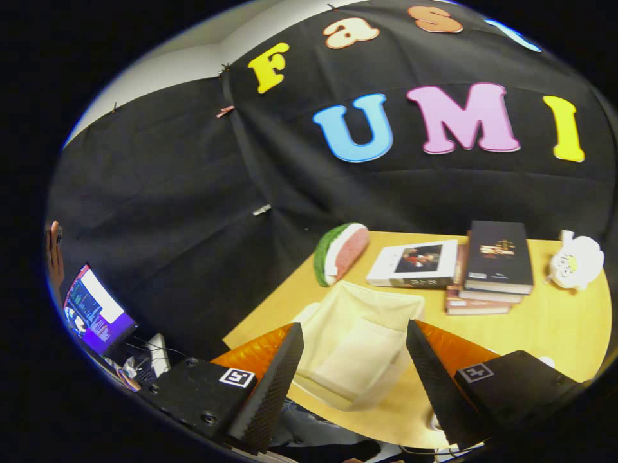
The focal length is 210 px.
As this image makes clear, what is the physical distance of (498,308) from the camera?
0.295 metres

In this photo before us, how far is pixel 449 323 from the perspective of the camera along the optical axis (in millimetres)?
361

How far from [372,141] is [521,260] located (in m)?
0.686

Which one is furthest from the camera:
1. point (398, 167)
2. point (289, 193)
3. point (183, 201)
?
point (289, 193)

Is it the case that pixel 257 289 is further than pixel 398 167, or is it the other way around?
pixel 257 289

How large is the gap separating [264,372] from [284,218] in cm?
116.3

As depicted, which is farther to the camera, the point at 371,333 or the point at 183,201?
the point at 183,201

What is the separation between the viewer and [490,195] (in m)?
0.537

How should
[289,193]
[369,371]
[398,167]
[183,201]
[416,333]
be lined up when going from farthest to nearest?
[289,193]
[183,201]
[398,167]
[369,371]
[416,333]

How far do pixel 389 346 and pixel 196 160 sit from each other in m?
1.214

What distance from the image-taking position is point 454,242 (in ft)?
1.619

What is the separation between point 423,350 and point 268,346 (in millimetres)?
88

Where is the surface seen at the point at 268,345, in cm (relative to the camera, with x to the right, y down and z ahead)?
(-2.7, 7.5, 10.5)

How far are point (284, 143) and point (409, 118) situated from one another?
23.68 inches

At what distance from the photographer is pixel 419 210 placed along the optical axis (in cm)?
76.1

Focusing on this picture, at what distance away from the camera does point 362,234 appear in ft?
2.437

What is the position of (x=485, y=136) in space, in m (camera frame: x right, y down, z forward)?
(0.547, -0.381, 0.439)

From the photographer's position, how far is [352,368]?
36.1 cm

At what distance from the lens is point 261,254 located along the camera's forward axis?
1169 mm

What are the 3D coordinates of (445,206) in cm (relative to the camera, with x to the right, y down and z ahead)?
(51.1, -11.9, 67.9)

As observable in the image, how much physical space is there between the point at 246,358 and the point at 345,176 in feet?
2.923

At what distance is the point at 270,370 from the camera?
78 millimetres

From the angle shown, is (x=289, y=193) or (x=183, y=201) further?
(x=289, y=193)
